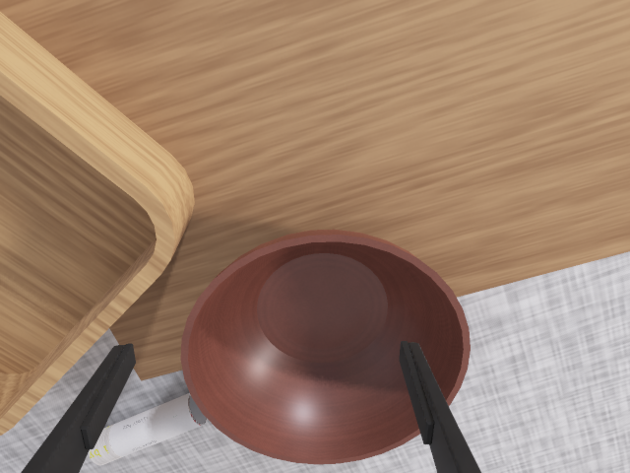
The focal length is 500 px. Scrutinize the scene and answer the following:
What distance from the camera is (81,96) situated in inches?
7.43

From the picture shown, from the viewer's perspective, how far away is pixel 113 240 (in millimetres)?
227

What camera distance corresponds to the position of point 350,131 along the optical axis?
21.1 cm

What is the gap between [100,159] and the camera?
17.3cm

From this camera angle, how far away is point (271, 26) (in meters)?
0.192

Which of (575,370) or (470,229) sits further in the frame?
(575,370)

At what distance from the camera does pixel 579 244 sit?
0.783ft

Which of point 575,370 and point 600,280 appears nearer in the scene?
point 600,280

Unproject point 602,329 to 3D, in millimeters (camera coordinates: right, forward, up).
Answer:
(152, 262, -49)

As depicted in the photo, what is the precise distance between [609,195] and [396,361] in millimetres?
126

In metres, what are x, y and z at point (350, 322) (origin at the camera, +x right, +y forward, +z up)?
(0.018, 0.250, -0.043)

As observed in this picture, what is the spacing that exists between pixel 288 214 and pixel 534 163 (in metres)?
0.112

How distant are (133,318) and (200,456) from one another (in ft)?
0.337

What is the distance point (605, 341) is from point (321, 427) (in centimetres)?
15.9

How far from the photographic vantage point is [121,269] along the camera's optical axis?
23.4 centimetres

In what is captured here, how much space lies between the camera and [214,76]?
20.0 centimetres
